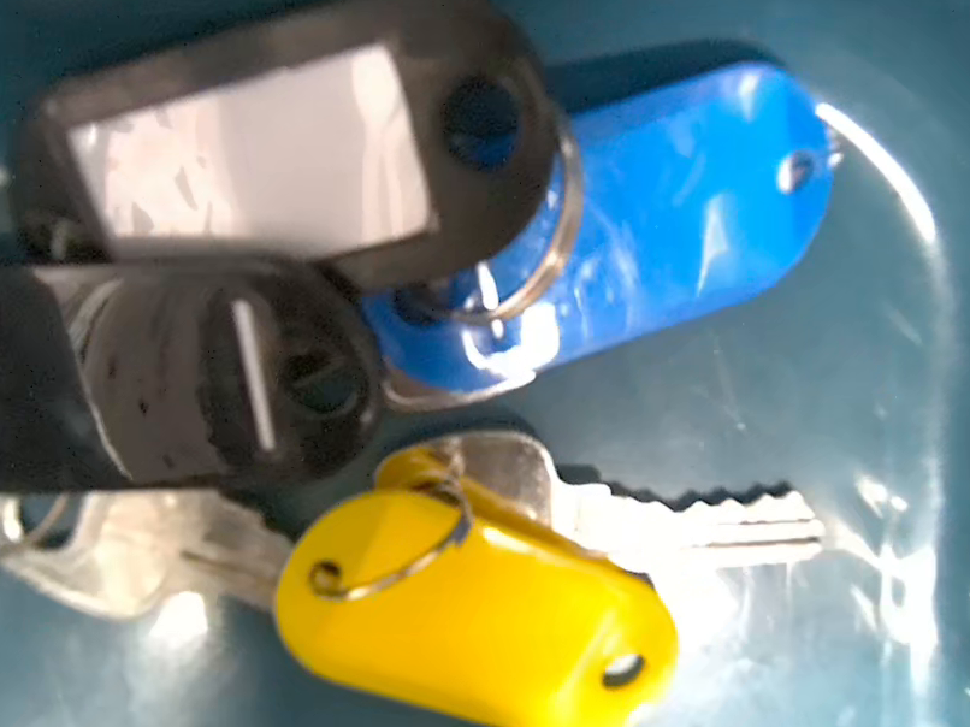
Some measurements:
In the real world, how long is the black-tagged key at (289,140)? (in millimeters)
=> 46
How far is it from the yellow-tagged key at (490,626) over to the silver key at (650,536)? (in millimeters)
=> 21
nearer the camera? the black-tagged key at (289,140) or the silver key at (650,536)
=> black-tagged key
How much is the width of the yellow-tagged key at (490,626)? (in millimeters)
=> 23
